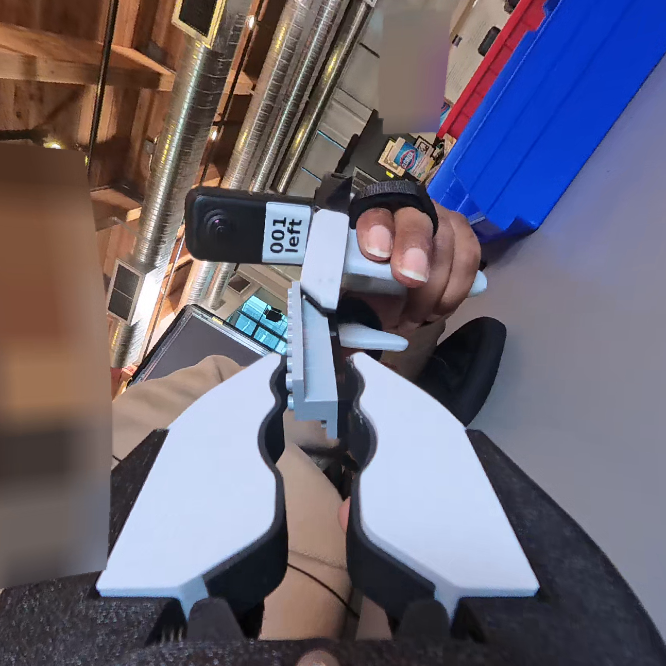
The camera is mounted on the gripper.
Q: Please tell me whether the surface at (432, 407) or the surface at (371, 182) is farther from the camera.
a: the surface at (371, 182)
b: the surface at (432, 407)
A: a
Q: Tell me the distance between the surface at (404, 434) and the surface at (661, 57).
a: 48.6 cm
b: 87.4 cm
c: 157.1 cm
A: a
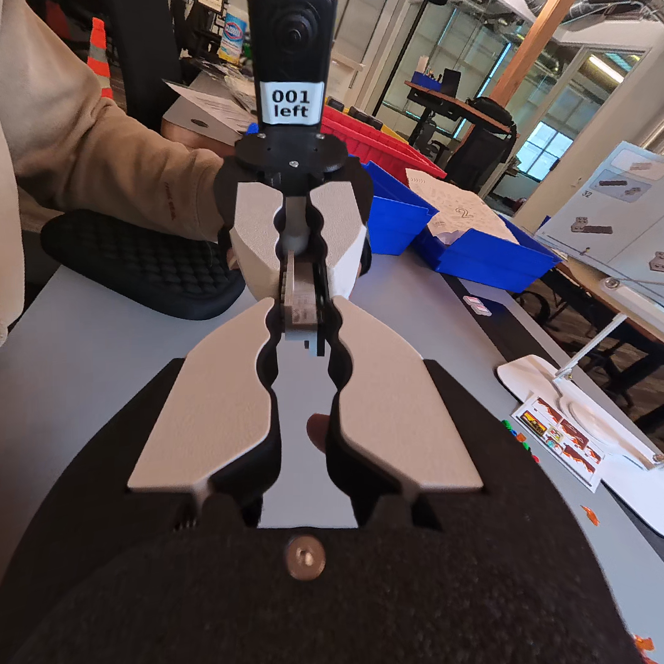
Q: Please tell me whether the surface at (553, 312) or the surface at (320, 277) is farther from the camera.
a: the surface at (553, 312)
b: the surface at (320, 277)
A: a
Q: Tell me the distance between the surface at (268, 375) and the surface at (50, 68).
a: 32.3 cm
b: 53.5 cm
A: a
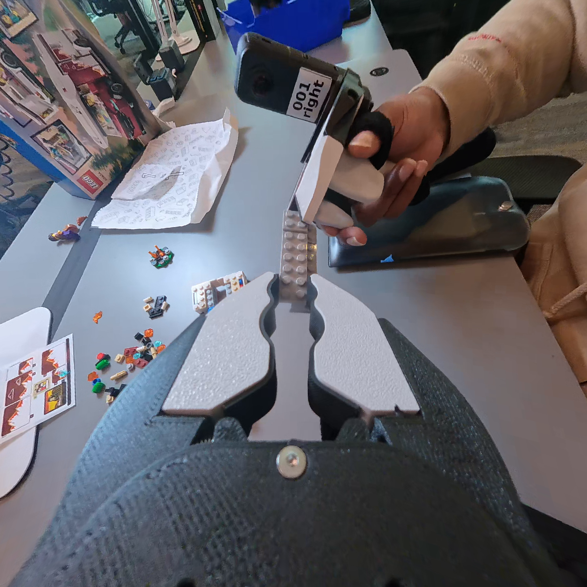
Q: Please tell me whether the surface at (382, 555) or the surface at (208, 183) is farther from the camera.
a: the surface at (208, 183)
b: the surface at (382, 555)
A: a
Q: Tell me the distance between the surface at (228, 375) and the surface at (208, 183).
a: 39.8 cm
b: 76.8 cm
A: a
